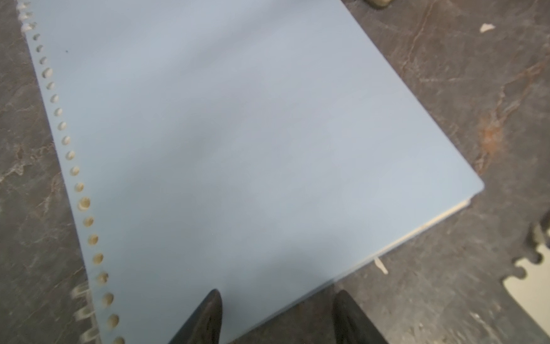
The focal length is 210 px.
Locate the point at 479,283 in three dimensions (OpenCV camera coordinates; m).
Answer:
(0.094, 0.048, 0.093)

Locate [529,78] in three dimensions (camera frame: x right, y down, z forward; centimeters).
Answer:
(13.9, -4.8, 11.3)

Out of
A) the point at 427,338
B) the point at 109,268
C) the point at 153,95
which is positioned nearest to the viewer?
the point at 427,338

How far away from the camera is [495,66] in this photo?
117 millimetres

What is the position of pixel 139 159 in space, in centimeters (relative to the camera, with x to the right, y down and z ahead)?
(-7.9, -0.7, 12.5)

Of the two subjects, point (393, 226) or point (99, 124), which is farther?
point (99, 124)

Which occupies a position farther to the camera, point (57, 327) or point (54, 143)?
point (54, 143)

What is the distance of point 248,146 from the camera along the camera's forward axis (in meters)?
0.119

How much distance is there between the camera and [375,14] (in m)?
0.133

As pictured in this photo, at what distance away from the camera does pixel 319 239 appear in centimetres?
10.2

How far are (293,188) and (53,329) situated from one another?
5.58 inches

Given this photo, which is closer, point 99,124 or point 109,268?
point 109,268

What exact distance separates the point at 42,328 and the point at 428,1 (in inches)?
11.02

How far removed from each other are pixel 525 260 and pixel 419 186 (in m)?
0.054

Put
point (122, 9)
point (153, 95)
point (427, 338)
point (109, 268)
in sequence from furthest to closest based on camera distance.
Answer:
1. point (122, 9)
2. point (153, 95)
3. point (109, 268)
4. point (427, 338)

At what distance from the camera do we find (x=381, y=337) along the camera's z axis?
0.212ft

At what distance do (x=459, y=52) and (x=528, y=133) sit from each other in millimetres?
54

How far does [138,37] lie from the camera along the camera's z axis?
14.6 cm

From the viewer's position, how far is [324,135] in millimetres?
114

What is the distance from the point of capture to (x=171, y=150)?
0.405ft

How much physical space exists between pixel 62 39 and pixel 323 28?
18.0 cm

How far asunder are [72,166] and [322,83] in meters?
0.156

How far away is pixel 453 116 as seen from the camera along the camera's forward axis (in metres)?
0.113
